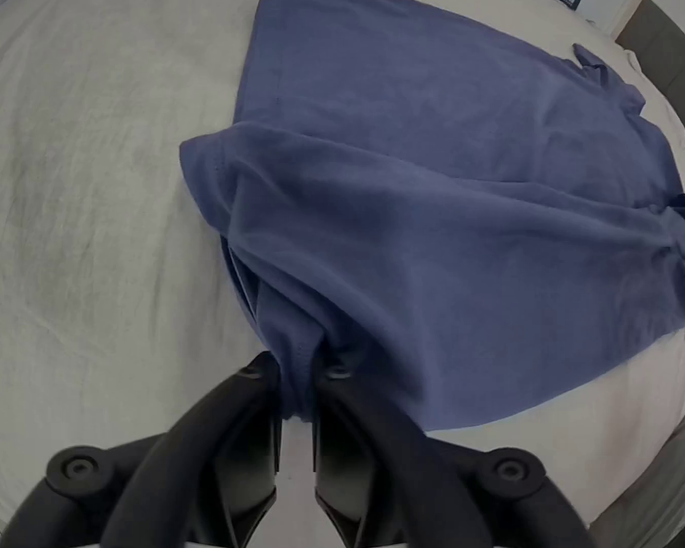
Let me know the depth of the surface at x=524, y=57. ~20.9 centimetres
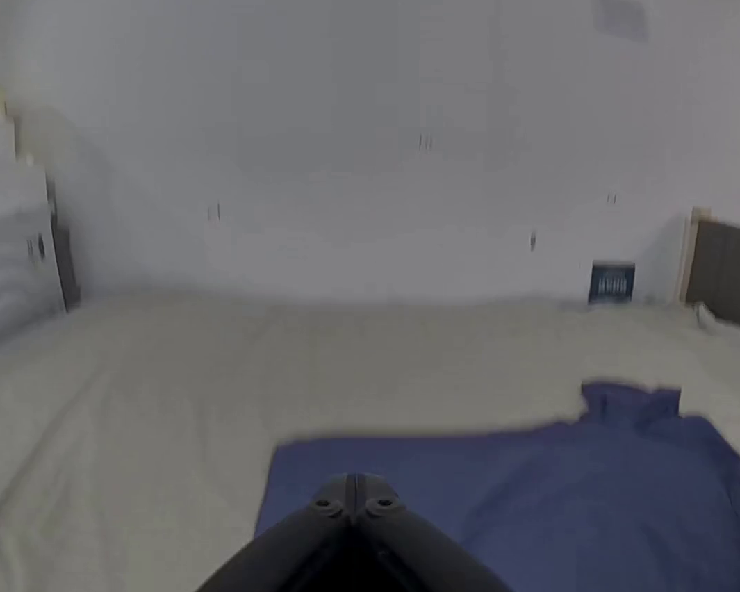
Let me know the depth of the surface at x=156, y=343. ~76.5 centimetres
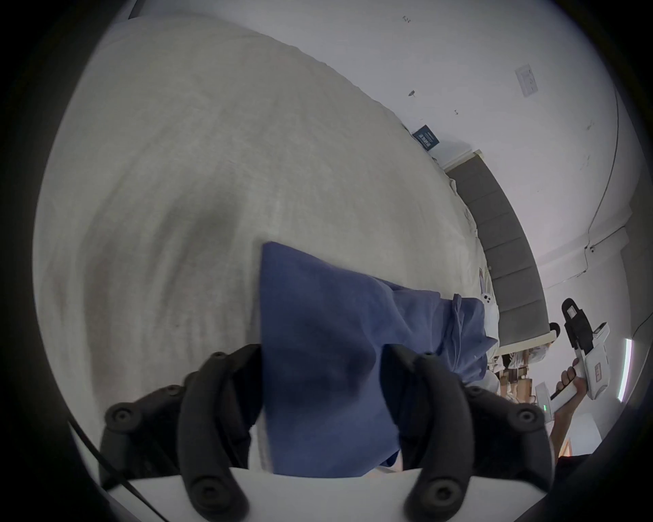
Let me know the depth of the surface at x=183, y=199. ~9.0 centimetres
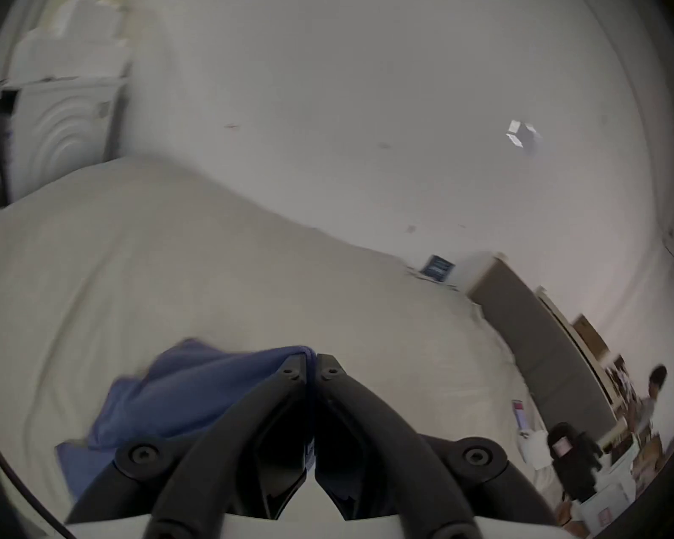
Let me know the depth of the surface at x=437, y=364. ~70.5 centimetres
